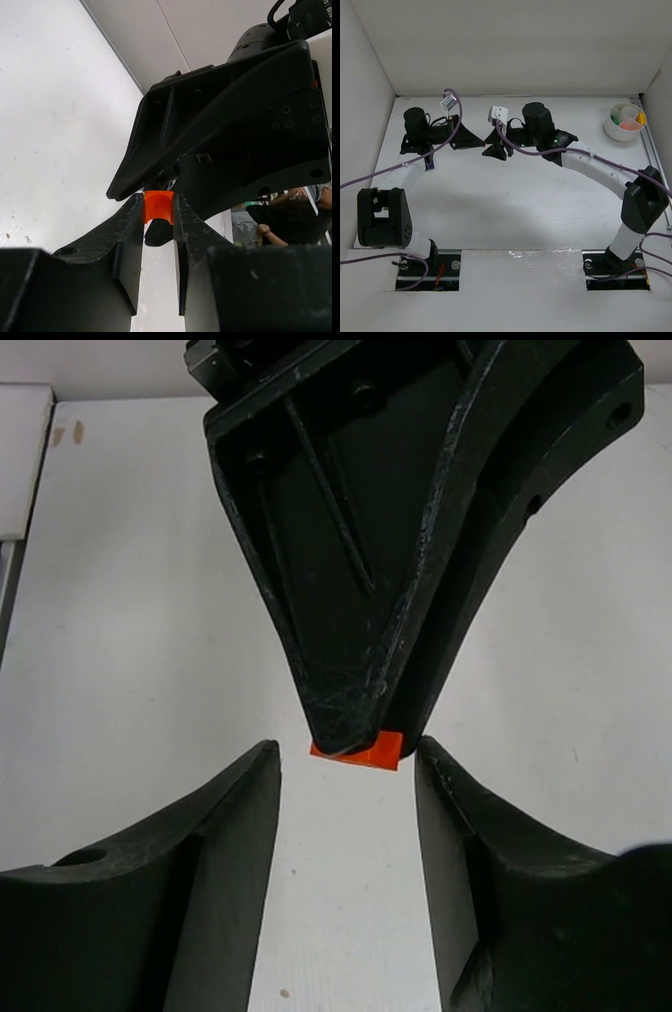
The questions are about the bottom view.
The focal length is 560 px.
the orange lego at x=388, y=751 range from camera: 13.1 centimetres
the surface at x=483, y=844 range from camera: 7.8 centimetres
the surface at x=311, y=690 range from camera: 12.6 centimetres
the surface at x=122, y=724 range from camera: 40.9 centimetres
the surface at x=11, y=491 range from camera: 50.0 centimetres
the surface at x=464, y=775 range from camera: 11.2 centimetres
